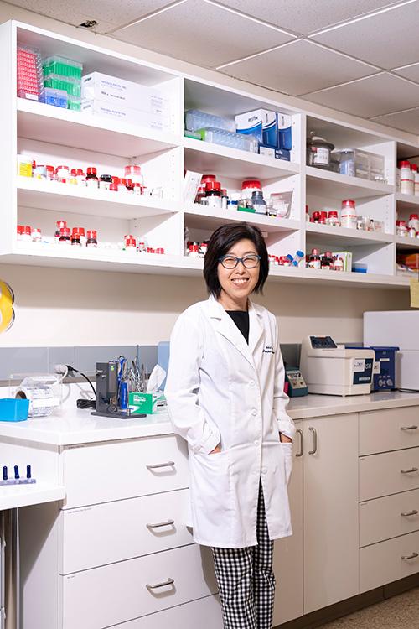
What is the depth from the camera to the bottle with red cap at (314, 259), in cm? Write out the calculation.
Edges: (314, 248), (314, 269)
Real size across the view ≈ 9.6 cm
Size in pixels = 269 − 248 = 21 px
Focal length ≈ 760 px
Depth = focal length × real size / size in pixels = 760 × 9.6 / 21 = 347.4 cm
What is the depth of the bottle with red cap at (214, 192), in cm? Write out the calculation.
Edges: (214, 180), (214, 207)
Real size across the view ≈ 11.2 cm
Size in pixels = 207 − 180 = 27 px
Depth = focal length × real size / size in pixels = 760 × 11.2 / 27 = 315.3 cm
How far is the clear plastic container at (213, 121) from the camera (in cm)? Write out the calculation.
Edges: (184, 120), (234, 121)
Real size across the view ≈ 21.3 cm
Size in pixels = √((234 − 184)² + (121 − 120)²) = 50 px
Depth = focal length × real size / size in pixels = 760 × 21.3 / 50 = 323.8 cm
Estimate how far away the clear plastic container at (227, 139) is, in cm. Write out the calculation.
Edges: (196, 132), (258, 145)
Real size across the view ≈ 27.0 cm
Size in pixels = √((258 − 196)² + (145 − 132)²) = 63 px
Depth = focal length × real size / size in pixels = 760 × 27.0 / 63 = 325.7 cm
